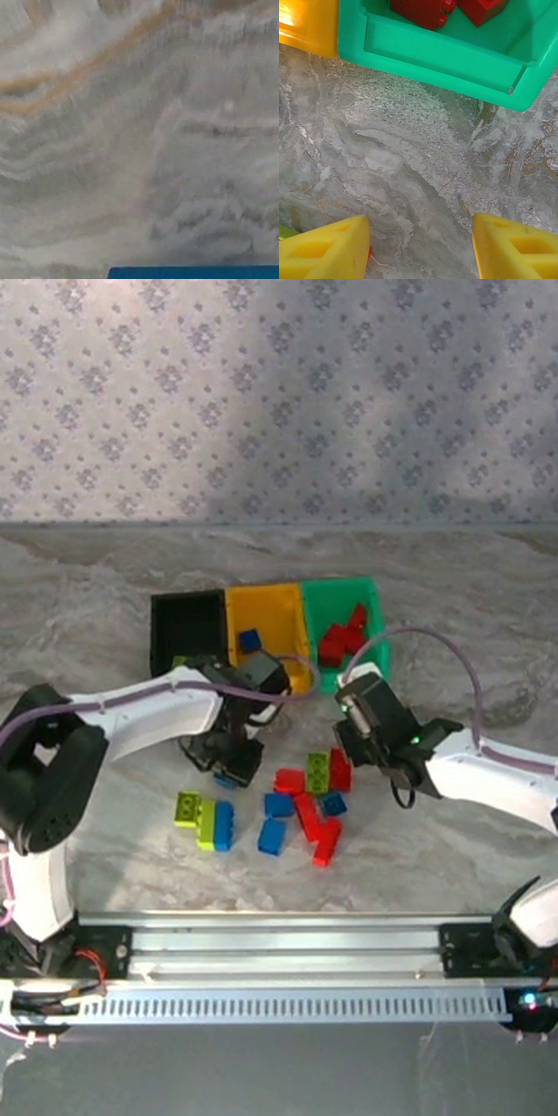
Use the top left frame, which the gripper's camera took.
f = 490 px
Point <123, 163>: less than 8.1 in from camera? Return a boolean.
True
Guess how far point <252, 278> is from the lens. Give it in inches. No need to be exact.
3 in.
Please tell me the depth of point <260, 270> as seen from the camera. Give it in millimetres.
82 mm.
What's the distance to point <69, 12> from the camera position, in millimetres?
83 mm.
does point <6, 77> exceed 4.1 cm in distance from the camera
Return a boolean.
True
